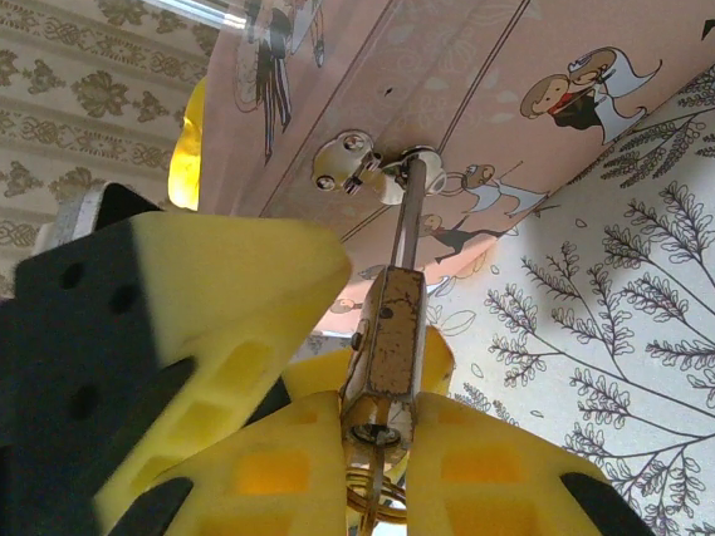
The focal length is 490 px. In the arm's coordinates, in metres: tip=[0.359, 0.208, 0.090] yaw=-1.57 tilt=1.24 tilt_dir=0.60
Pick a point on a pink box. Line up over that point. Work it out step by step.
Pink box: at (567, 9)
Where the gripper would land: (375, 421)
Error right in the picture ~ 0.045 m
Error up in the picture ~ 0.078 m
Picture right, in the arm's axes = (cos(yaw), sin(yaw)) = (cos(-1.57), sin(-1.57)) = (0.001, -1.000)
Picture up, in the arm's axes = (-sin(yaw), cos(yaw)) = (1.000, 0.001)
Move = error right * picture right + error up * picture up = 0.045 * (0.001, -1.000) + 0.078 * (1.000, 0.001) = (0.078, -0.045) m
Goal = tip + move = (0.359, 0.208) + (0.078, -0.045) = (0.437, 0.163) m
Distance to move = sqrt(0.078**2 + (-0.045)**2) = 0.090 m
Lined up before moving (within 0.02 m)? 0.090 >= 0.02, so no
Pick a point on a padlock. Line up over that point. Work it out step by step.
Padlock: at (385, 335)
Where the gripper would land: (375, 421)
Error right in the picture ~ 0.013 m
Error up in the picture ~ 0.012 m
Picture right, in the arm's axes = (cos(yaw), sin(yaw)) = (cos(-1.57), sin(-1.57)) = (0.001, -1.000)
Picture up, in the arm's axes = (-sin(yaw), cos(yaw)) = (1.000, 0.001)
Move = error right * picture right + error up * picture up = 0.013 * (0.001, -1.000) + 0.012 * (1.000, 0.001) = (0.012, -0.013) m
Goal = tip + move = (0.359, 0.208) + (0.012, -0.013) = (0.371, 0.195) m
Distance to move = sqrt(0.012**2 + (-0.013)**2) = 0.018 m
Lined up before moving (within 0.02 m)? 0.018 < 0.02, so yes
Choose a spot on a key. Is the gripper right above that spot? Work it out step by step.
Key: at (375, 491)
Where the gripper would land: (375, 421)
Error right in the picture ~ 0.002 m
Error up in the picture ~ -0.012 m
Picture right, in the arm's axes = (cos(yaw), sin(yaw)) = (cos(-1.57), sin(-1.57)) = (0.001, -1.000)
Picture up, in the arm's axes = (-sin(yaw), cos(yaw)) = (1.000, 0.001)
Move = error right * picture right + error up * picture up = 0.002 * (0.001, -1.000) + (-0.012) * (1.000, 0.001) = (-0.012, -0.002) m
Goal = tip + move = (0.359, 0.208) + (-0.012, -0.002) = (0.347, 0.206) m
Distance to move = sqrt((-0.012)**2 + (-0.002)**2) = 0.012 m
Lined up (within 0.02 m)? 0.012 < 0.02, so yes
